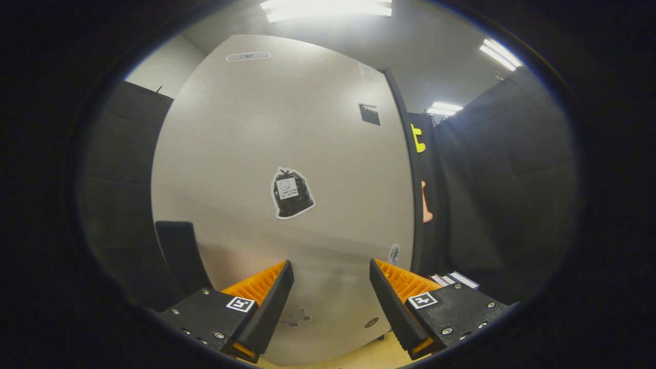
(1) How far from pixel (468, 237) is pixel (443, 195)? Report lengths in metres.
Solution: That's roughly 0.410 m.
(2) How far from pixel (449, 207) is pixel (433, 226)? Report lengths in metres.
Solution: That's roughly 0.202 m.
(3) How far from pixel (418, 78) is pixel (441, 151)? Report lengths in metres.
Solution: That's roughly 1.640 m.
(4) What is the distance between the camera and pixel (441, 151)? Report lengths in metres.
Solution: About 1.127 m.
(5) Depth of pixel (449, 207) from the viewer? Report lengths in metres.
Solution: About 0.981 m.
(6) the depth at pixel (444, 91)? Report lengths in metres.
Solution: It's 1.772 m away.
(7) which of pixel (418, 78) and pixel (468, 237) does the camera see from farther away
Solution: Pixel (418, 78) is the farther one.
